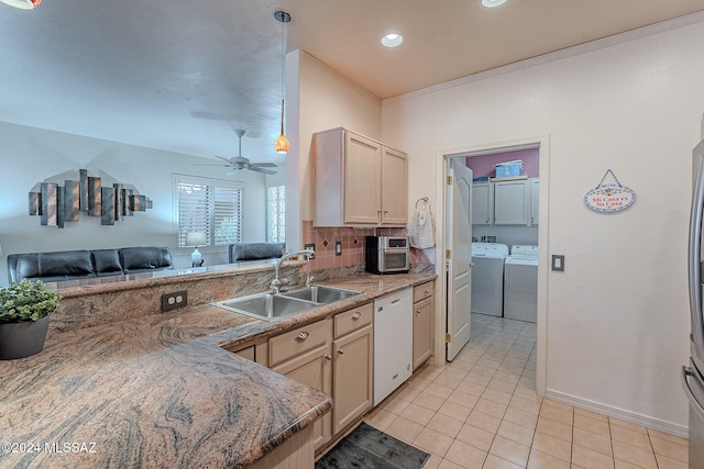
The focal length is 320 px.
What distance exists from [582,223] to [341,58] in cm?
226

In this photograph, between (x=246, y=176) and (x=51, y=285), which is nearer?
(x=51, y=285)

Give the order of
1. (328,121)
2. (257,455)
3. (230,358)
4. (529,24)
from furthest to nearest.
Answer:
(328,121), (529,24), (230,358), (257,455)

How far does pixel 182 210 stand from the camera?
20.0 feet

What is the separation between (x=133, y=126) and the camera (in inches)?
176

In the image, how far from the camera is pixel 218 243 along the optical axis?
21.7 ft

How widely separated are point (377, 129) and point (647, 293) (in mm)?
2617

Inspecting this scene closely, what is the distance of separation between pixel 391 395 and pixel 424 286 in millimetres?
953

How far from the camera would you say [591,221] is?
2.34m

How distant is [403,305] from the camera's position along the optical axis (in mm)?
2570

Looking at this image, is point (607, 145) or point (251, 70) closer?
point (607, 145)

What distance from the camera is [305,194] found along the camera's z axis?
2.58 meters

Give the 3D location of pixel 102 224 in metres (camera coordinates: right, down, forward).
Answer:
(-3.97, -0.16, 5.10)

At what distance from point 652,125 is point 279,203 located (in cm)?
631

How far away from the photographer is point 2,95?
11.1 feet

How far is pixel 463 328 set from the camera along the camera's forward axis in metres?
3.45

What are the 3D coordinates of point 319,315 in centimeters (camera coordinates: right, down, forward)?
(-18, 45, 177)

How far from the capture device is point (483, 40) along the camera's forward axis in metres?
2.32

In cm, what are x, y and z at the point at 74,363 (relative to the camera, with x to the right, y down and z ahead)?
(-97, 45, 111)

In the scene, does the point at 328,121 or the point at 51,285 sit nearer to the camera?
the point at 51,285

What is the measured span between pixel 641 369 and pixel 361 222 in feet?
7.23

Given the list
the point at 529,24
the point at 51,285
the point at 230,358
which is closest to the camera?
the point at 230,358

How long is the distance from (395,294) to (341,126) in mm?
1453
